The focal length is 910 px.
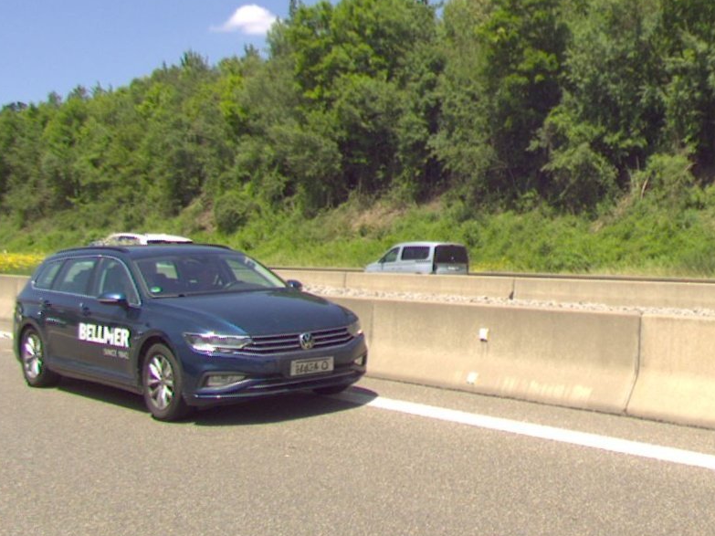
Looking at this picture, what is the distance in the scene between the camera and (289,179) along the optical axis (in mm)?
64426

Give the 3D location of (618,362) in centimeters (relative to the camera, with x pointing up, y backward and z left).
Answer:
(-77, -740, -218)

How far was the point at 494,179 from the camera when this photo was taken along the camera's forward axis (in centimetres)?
5005

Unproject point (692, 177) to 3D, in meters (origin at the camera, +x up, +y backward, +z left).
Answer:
(4.24, -42.01, -16.16)

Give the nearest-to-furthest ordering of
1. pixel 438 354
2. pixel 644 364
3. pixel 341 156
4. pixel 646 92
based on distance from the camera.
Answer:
pixel 644 364, pixel 438 354, pixel 646 92, pixel 341 156

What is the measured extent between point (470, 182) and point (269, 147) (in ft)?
73.2

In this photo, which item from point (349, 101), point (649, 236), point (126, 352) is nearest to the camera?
point (126, 352)

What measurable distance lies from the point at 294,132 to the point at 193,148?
1609 centimetres

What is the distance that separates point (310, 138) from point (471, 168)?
14.2 m

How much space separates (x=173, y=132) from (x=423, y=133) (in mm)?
29478

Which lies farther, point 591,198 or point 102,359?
point 591,198

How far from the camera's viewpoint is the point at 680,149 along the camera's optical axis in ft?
139

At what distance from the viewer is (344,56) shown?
203 feet

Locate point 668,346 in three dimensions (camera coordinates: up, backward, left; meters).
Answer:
(-0.62, -7.00, -2.47)

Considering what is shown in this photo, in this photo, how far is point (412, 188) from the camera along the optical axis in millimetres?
54536

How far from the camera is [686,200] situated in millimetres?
39288

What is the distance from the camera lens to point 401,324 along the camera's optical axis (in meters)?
9.60

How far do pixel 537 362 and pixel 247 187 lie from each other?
59521mm

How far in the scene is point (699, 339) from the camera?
6815 millimetres

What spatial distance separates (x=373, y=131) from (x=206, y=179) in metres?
24.4

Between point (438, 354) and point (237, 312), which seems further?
point (438, 354)

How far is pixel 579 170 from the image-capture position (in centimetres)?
4320

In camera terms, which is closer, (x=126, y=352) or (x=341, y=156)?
(x=126, y=352)
